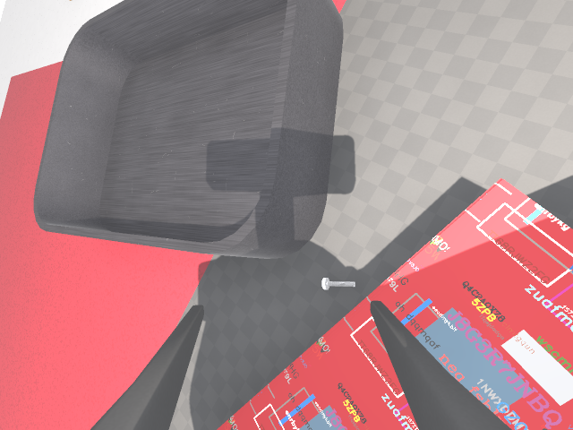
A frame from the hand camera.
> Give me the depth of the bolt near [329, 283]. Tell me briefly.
Looks like 7.4 in.
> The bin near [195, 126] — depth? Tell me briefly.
Somewhere near 10.9 in.
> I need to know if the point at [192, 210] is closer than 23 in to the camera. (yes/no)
Yes
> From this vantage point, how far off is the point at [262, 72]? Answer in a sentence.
The camera is 9.7 in from the point at [262, 72].
